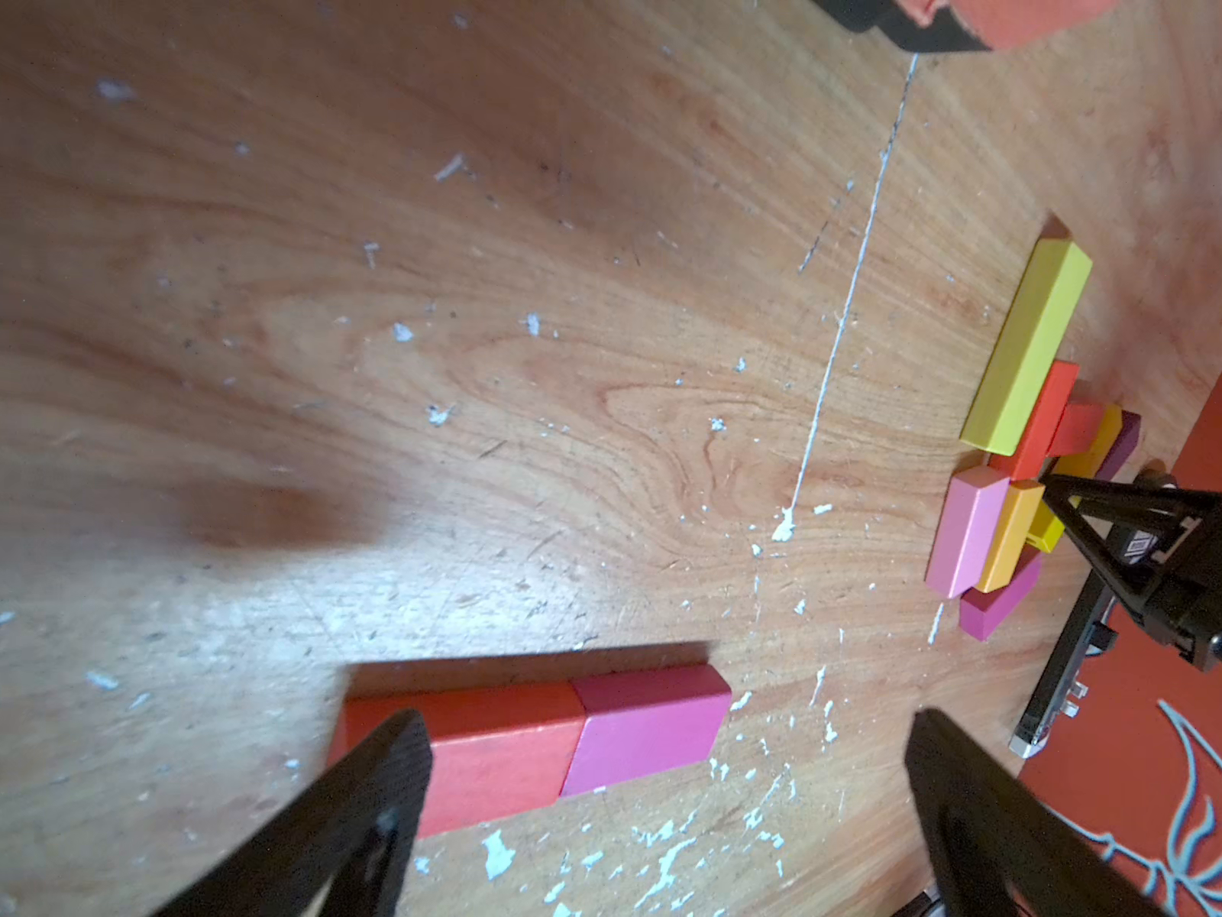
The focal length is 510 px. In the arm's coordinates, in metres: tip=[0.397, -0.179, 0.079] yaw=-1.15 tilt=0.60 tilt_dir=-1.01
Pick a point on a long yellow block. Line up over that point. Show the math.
Long yellow block: pixel (1056, 272)
Going straight down, the gripper lands at: (543, 570)
Error right in the image ≈ 0.229 m
Error up in the image ≈ 0.061 m
Image right, in the arm's axes = (cos(yaw), sin(yaw)) = (cos(-1.15), sin(-1.15)) = (0.408, -0.913)
Image up, in the arm's axes = (-sin(yaw), cos(yaw)) = (0.913, 0.408)
Move = error right * image right + error up * image up = 0.229 * (0.408, -0.913) + 0.061 * (0.913, 0.408) = (0.149, -0.184) m
Goal = tip + move = (0.397, -0.179) + (0.149, -0.184) = (0.546, -0.363) m
Distance to move = sqrt(0.149^2 + (-0.184)^2) = 0.237 m
Lined up before the move (within 0.02 m)? 0.237 >= 0.02, so no
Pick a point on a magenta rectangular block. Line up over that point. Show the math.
Magenta rectangular block: pixel (980, 485)
Going straight down, the gripper lands at: (543, 570)
Error right in the image ≈ 0.207 m
Error up in the image ≈ -0.029 m (as if seen from straight overhead; perspective puts the point's pixel above the landing spot)
Image right, in the arm's axes = (cos(yaw), sin(yaw)) = (cos(-1.15), sin(-1.15)) = (0.408, -0.913)
Image up, in the arm's axes = (-sin(yaw), cos(yaw)) = (0.913, 0.408)
Move = error right * image right + error up * image up = 0.207 * (0.408, -0.913) + (-0.029) * (0.913, 0.408) = (0.058, -0.201) m
Goal = tip + move = (0.397, -0.179) + (0.058, -0.201) = (0.455, -0.380) m
Distance to move = sqrt(0.058^2 + (-0.201)^2) = 0.209 m
Lined up before the move (within 0.02 m)? 0.209 >= 0.02, so no
